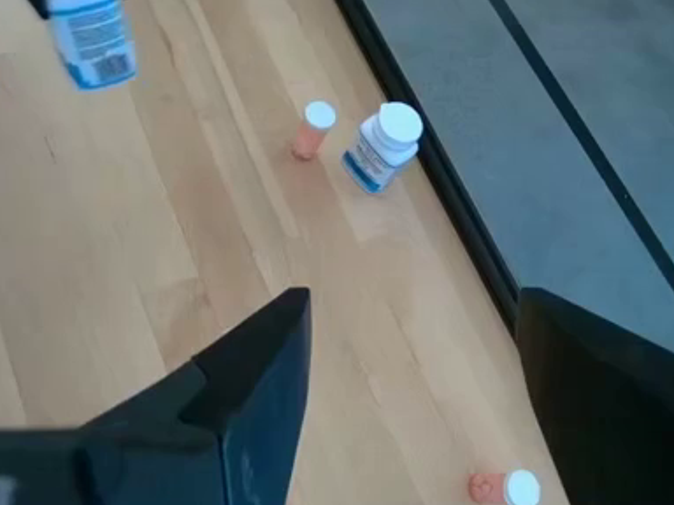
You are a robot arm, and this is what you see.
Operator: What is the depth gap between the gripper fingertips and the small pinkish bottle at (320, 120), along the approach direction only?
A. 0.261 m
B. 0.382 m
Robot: B.
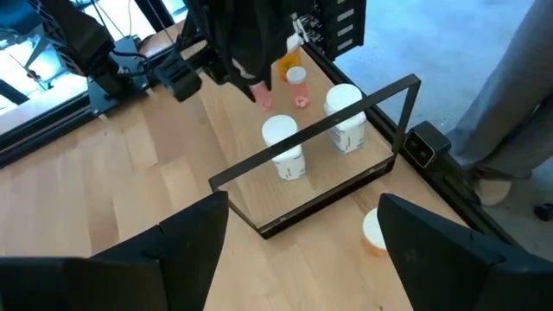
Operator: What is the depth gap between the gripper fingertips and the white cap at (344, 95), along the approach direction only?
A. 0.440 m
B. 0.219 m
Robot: B.
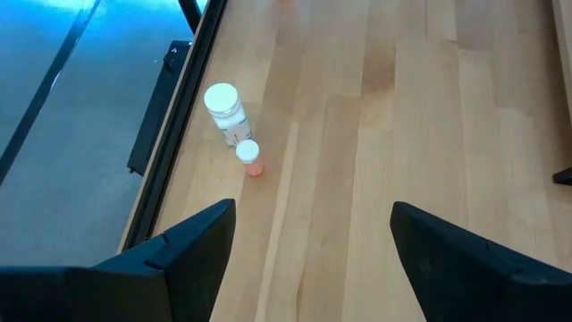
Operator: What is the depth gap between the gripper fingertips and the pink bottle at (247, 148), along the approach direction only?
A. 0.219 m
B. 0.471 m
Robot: A.
